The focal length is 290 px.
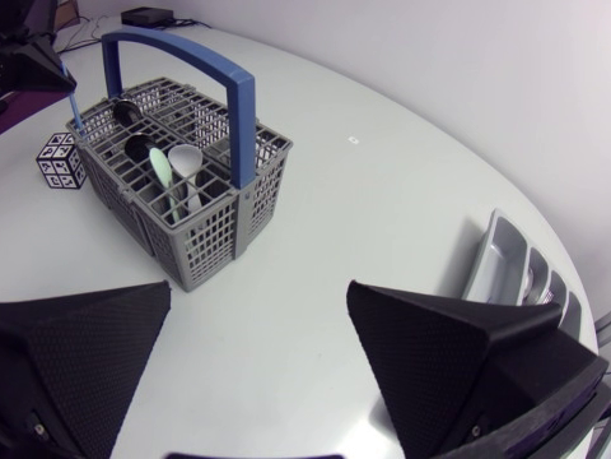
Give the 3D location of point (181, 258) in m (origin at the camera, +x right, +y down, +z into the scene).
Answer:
(-0.100, 0.024, 0.219)

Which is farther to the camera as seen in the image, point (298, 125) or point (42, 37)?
point (298, 125)

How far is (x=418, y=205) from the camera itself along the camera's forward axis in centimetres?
44.2

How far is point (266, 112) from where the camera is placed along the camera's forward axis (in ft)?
1.66

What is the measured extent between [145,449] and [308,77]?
2.491ft

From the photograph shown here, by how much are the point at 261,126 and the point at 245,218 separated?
0.09m

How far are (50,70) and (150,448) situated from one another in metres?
0.37

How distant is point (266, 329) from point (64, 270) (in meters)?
0.25

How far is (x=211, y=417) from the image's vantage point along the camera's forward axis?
214 millimetres

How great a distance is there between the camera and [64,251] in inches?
10.25

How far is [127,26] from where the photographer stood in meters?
0.78

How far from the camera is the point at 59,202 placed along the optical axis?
0.29m

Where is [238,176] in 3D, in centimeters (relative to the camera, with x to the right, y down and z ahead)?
(-5.0, -4.0, 21.0)

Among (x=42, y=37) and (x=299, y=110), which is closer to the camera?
(x=42, y=37)

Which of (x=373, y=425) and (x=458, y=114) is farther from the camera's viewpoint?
(x=458, y=114)

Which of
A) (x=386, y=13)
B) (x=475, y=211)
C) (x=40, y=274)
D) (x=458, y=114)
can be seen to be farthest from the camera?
(x=458, y=114)

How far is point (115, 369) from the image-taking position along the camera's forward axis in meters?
0.06

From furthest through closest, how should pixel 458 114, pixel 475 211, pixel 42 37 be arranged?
pixel 458 114 > pixel 475 211 > pixel 42 37

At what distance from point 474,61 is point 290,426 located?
0.74 metres

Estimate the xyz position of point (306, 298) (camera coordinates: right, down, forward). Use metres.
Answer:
(0.002, 0.075, 0.309)

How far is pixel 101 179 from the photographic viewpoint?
247 millimetres

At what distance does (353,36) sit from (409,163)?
0.39 metres

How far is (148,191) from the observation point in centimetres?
20.3
